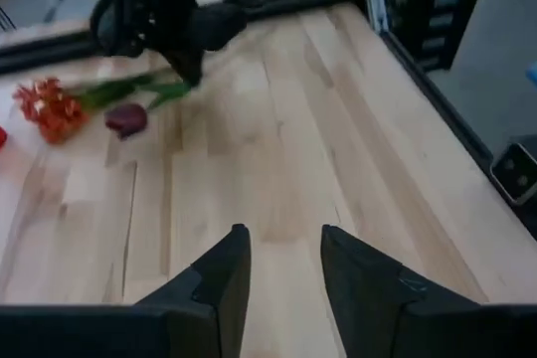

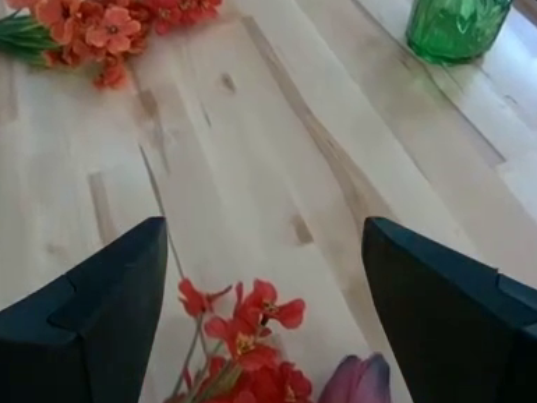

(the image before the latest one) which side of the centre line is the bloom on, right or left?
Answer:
left
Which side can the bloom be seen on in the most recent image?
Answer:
right
